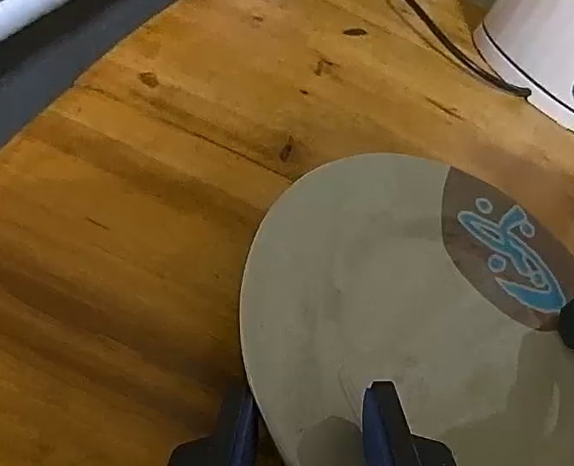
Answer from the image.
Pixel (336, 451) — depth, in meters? 0.119m
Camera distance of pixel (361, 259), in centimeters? 15.9cm
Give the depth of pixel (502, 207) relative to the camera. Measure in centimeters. 19.0cm
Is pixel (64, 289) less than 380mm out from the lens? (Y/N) Y
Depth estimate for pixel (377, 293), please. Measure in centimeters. 15.6cm
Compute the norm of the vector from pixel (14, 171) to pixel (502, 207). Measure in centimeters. 18.4cm
